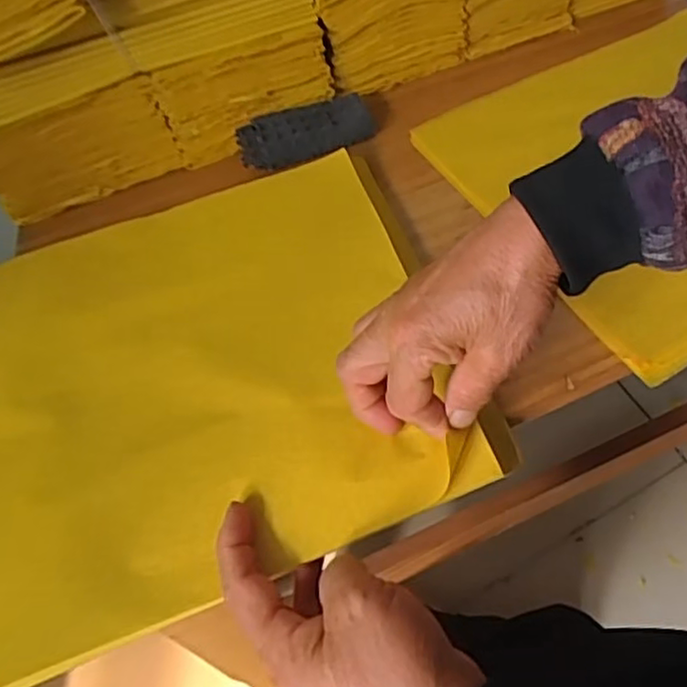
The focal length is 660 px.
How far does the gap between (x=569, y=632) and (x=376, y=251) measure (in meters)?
0.25

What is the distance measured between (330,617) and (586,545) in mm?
564

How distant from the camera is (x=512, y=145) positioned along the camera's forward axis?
497 mm

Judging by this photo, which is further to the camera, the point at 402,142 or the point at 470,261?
the point at 402,142

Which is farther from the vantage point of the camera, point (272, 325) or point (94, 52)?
point (94, 52)

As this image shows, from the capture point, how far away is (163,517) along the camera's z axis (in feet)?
1.21

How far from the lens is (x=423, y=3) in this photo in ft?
1.79

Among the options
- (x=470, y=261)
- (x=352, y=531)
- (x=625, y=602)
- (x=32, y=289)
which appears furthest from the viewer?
(x=625, y=602)

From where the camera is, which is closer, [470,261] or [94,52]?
[470,261]

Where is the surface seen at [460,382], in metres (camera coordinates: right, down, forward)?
(0.059, 0.017, 0.316)

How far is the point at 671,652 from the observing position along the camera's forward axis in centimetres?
33.5

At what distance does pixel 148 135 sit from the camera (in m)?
0.57

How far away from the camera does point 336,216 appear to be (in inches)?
18.71

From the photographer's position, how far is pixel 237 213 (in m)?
0.51

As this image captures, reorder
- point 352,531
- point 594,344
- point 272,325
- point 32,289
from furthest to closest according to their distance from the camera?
point 32,289 > point 272,325 > point 594,344 > point 352,531

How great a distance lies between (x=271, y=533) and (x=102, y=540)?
0.08 metres

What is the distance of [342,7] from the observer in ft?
1.73

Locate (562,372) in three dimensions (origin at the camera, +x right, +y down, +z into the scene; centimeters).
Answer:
(13.0, 1.6, 37.2)

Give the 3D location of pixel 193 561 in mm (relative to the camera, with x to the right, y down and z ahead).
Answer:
(-65, 99, 354)

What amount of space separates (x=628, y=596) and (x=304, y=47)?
2.136 feet

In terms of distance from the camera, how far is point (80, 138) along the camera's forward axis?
0.56 metres

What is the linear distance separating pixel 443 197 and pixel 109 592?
12.52 inches

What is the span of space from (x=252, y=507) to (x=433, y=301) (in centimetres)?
14.2
